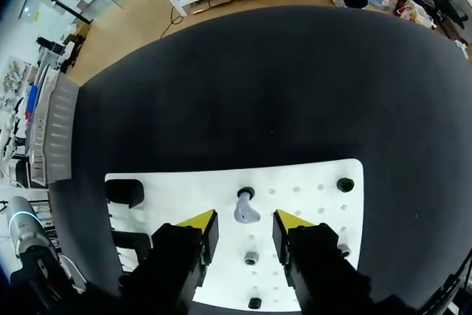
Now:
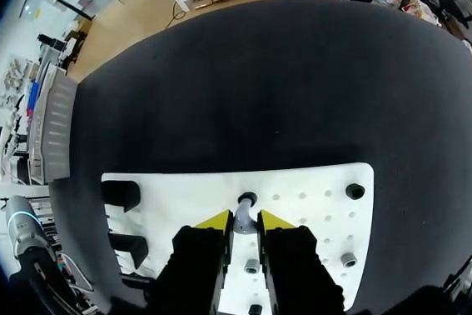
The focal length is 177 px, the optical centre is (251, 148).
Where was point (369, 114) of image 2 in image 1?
[358, 114]
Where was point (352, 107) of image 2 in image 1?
[342, 108]
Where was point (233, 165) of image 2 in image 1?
[232, 162]
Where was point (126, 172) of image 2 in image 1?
[129, 172]
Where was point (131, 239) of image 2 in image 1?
[133, 236]
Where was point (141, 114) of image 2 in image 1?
[144, 116]
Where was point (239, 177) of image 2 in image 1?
[237, 174]
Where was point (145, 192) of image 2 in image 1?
[148, 191]
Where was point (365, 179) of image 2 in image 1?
[354, 174]
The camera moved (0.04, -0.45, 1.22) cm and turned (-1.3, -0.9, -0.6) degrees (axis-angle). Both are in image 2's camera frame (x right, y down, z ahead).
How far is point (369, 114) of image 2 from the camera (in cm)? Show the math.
In image 1: (358, 114)
Lens distortion: too large to triangulate
Estimated depth ~ 12.0 cm
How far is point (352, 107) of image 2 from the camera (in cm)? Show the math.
In image 1: (342, 108)
Lens distortion: too large to triangulate
Estimated depth ~ 12.3 cm
